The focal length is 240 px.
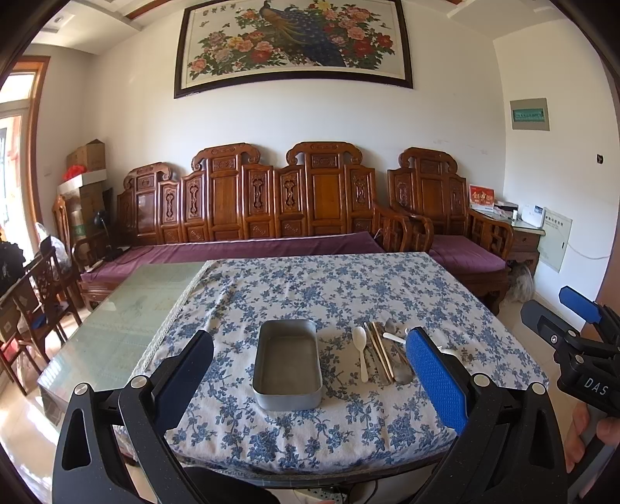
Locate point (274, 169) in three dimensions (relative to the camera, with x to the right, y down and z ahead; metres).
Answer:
(-0.245, -0.650, 1.539)

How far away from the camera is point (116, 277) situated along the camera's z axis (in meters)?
1.097

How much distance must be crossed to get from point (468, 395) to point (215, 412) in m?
0.437

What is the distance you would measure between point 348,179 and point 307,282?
3.364 feet

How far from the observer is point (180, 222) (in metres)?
1.582

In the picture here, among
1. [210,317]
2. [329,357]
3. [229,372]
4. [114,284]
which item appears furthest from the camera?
[114,284]

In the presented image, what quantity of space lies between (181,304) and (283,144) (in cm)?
130.0

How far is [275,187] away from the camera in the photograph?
1.562 metres

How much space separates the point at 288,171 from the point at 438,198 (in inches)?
44.66

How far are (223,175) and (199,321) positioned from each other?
49.40 inches

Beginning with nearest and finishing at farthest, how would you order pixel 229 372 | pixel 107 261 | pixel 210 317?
1. pixel 229 372
2. pixel 210 317
3. pixel 107 261

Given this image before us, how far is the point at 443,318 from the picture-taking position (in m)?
0.586

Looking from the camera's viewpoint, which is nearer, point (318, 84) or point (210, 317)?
point (210, 317)

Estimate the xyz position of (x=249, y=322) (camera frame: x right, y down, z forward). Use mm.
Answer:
(-160, 156, 610)

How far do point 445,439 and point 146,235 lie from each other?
6.859 ft

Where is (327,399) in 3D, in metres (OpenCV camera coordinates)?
(0.033, 0.253, 0.394)

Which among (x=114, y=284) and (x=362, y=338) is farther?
(x=114, y=284)

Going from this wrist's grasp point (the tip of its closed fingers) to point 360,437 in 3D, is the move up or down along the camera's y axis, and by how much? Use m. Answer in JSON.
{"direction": "down", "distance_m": 0.253}

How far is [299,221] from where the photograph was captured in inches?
63.32

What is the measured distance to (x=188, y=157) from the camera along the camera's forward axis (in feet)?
4.948

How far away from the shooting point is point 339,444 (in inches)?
11.99

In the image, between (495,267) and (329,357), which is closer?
(329,357)

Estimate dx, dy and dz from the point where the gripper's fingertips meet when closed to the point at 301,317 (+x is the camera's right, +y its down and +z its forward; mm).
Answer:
(-23, 110, 502)

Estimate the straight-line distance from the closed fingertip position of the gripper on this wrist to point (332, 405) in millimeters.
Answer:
337

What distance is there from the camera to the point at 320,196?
158.1 centimetres

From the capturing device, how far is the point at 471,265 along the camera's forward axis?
44.03 inches

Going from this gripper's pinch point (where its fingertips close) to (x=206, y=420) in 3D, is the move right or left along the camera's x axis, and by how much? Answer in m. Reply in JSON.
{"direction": "left", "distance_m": 0.188}
